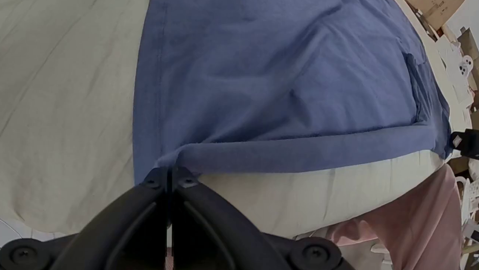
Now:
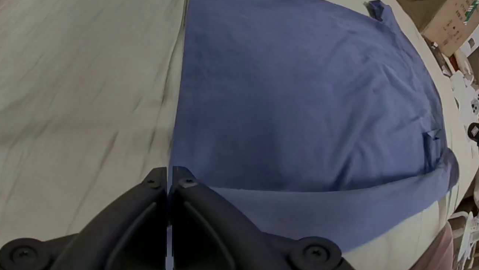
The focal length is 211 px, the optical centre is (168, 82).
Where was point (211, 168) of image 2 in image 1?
[185, 7]
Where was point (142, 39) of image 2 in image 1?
out of view
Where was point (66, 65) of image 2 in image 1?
out of view
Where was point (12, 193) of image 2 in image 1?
[5, 37]
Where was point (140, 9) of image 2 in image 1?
out of view
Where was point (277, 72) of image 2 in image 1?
out of view
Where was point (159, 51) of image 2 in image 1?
out of view
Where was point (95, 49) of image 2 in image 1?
out of view
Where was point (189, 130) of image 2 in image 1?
out of view
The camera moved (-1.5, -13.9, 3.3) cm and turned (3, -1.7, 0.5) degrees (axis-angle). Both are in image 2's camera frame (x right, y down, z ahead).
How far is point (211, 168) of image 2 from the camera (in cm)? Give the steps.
Same point in image 1: (185, 7)
Lens distortion: too large to triangulate
Estimated depth ≈ 17.1 cm
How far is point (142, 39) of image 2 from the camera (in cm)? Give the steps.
Same point in image 1: out of view, so can't triangulate
Estimated depth ≈ 24.2 cm
